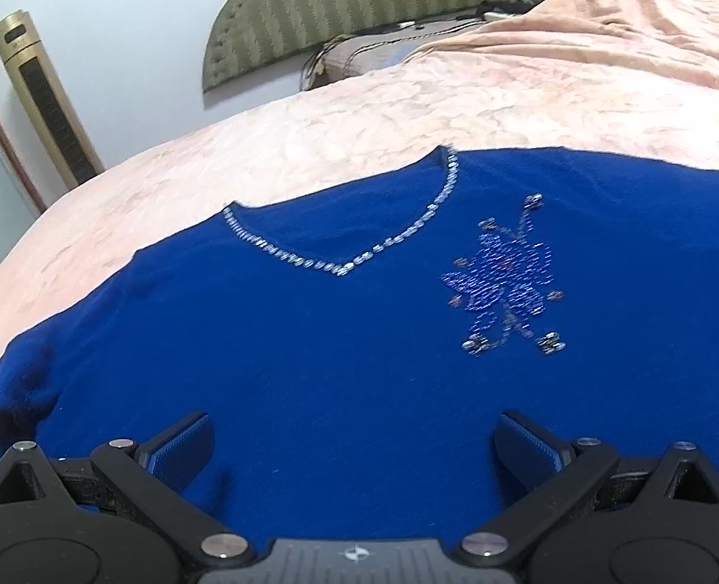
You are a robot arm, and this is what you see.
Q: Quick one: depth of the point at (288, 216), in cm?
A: 34.1 centimetres.
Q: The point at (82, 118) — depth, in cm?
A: 122.2 centimetres.
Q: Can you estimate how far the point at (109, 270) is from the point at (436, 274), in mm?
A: 310 millimetres.
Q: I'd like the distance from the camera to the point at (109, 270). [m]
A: 0.377 metres.
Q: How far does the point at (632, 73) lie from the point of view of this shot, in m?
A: 0.405 metres.
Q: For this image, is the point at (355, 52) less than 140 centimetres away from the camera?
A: Yes.
